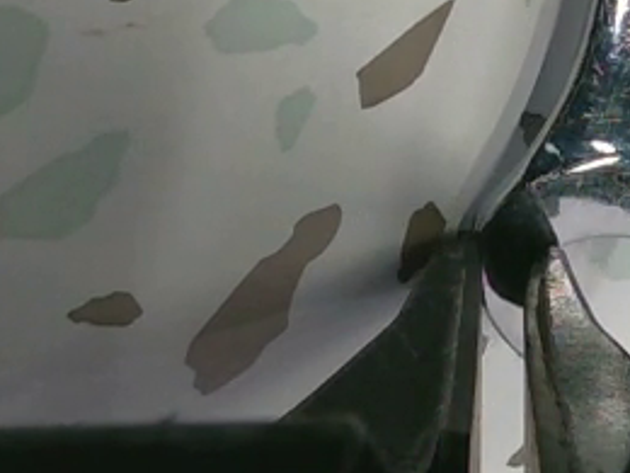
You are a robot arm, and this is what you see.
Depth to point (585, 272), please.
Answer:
171 mm.
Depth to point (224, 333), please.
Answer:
137 mm.
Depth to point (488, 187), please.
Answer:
148 mm.
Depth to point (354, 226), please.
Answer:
139 mm.
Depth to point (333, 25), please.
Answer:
121 mm.
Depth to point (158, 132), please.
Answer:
117 mm.
